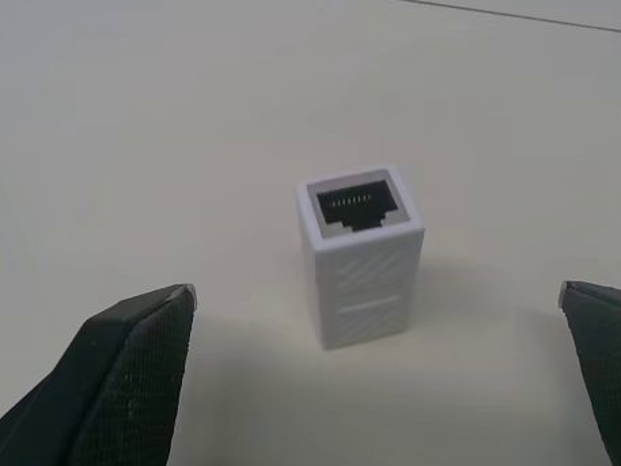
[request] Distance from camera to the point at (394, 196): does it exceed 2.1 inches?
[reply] yep
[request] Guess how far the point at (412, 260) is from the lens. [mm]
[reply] 95 millimeters
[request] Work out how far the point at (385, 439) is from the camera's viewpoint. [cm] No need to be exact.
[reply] 10 centimeters
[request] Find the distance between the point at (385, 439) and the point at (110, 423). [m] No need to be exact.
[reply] 0.05 meters
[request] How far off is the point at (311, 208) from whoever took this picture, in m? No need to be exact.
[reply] 0.10 meters
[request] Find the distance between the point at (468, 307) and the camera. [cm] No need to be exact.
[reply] 11 centimeters
